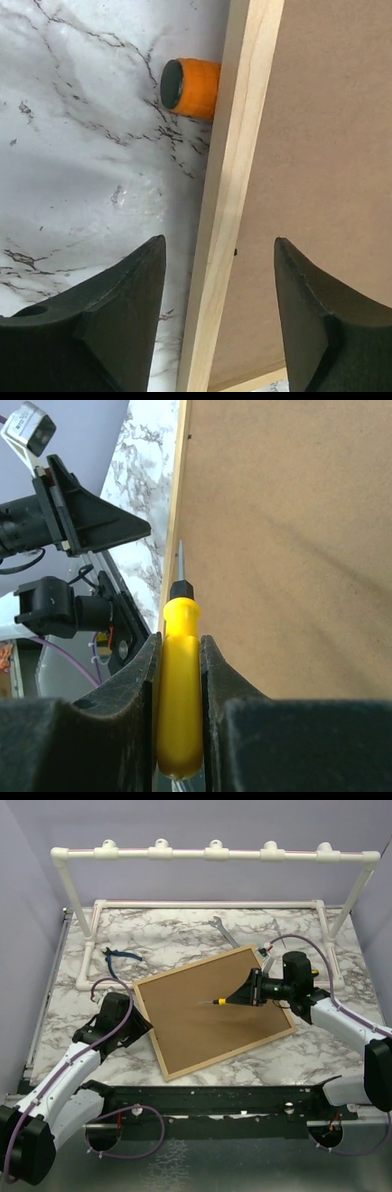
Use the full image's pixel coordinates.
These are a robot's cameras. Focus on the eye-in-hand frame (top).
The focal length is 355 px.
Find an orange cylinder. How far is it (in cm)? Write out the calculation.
Position in the image: (190, 87)
Edge pixels: (184, 115), (193, 58)
Size in pixels = sqrt((193 - 184)^2 + (115 - 58)^2) = 58 px
Actual size: about 2.4 cm
Distance = focal length * actual size / size in pixels = 355 * 2.4 / 58 = 14.7 cm
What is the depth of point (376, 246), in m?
0.26
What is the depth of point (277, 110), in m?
0.16
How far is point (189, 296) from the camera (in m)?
0.21
